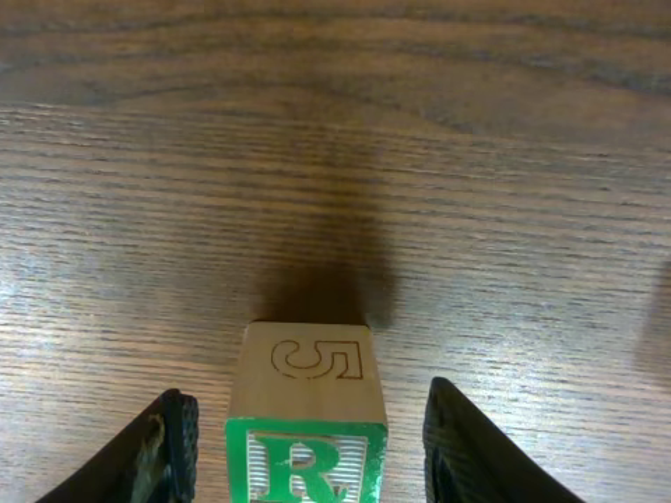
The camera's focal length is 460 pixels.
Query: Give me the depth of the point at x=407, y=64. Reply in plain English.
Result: In camera coordinates, the point at x=407, y=64 has a depth of 0.086m.
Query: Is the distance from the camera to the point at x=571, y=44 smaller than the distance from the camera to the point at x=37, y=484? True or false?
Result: True
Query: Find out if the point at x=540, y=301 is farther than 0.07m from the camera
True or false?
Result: True
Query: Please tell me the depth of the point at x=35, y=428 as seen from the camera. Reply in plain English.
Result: By my estimate, the point at x=35, y=428 is 0.123m from the camera.
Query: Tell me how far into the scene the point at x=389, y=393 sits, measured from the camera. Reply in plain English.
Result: The distance between the camera and the point at x=389, y=393 comes out to 0.119m.
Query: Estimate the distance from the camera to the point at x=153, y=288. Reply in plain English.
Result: Along the camera's viewing axis, the point at x=153, y=288 is 0.105m out.
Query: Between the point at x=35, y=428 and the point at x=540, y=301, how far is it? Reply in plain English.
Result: distance from the point at x=540, y=301 to the point at x=35, y=428 is roughly 0.140m
